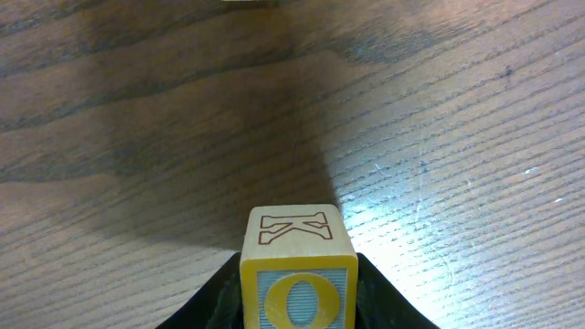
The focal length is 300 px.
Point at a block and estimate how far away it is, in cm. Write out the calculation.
Pixel: (299, 257)
Opposite edges: (240, 266), (356, 266)
Size in pixels = 356 − 240 = 116 px
True size ≈ 2.9 cm
Distance = focal length × true size / size in pixels = 300 × 2.9 / 116 = 7.5 cm
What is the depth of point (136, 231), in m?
0.10
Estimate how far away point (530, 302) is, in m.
0.12
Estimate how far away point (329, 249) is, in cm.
7.7
